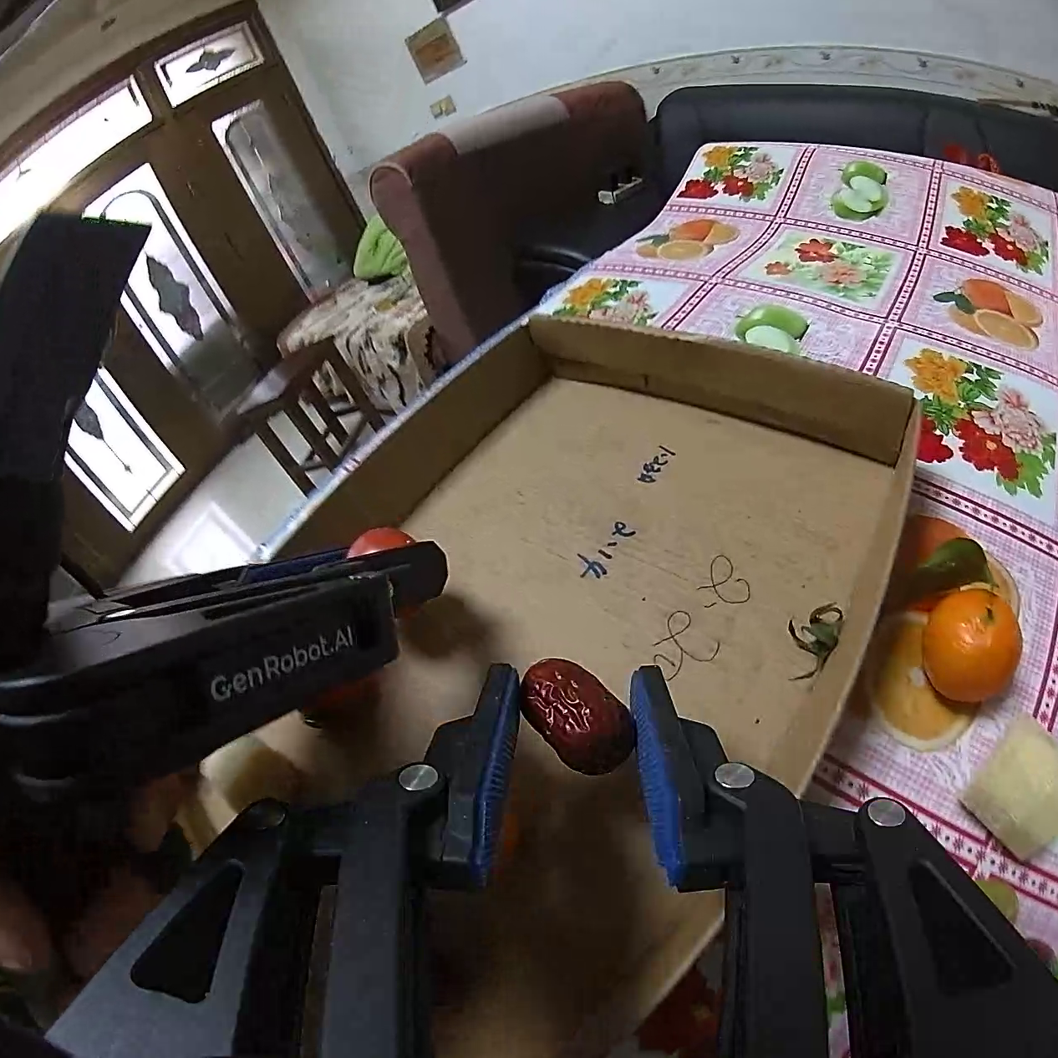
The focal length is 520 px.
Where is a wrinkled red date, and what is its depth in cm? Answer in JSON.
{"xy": [568, 704], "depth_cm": 10.8}
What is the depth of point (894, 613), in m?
0.148
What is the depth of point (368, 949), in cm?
4.1
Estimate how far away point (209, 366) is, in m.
2.224
